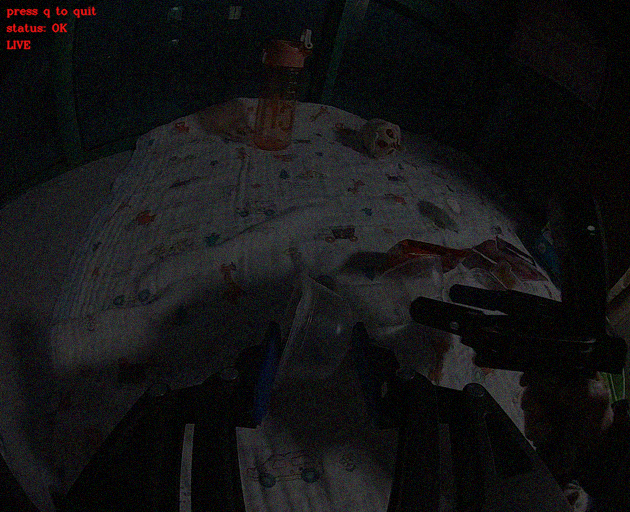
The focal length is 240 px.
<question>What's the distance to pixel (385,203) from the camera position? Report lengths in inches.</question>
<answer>approx. 13.9 in</answer>
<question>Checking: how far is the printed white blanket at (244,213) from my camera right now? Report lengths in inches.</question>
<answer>approx. 11.1 in</answer>
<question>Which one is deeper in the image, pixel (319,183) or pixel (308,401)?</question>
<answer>pixel (319,183)</answer>
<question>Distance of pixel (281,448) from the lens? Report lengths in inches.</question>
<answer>approx. 5.2 in</answer>
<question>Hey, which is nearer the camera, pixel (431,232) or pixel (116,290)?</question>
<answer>pixel (116,290)</answer>
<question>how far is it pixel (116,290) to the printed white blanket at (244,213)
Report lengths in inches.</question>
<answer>approx. 6.9 in</answer>
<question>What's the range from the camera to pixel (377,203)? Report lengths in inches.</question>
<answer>approx. 13.7 in</answer>
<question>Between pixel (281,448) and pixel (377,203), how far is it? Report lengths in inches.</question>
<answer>approx. 13.1 in</answer>
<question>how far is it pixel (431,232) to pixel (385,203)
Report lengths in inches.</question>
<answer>approx. 3.3 in</answer>
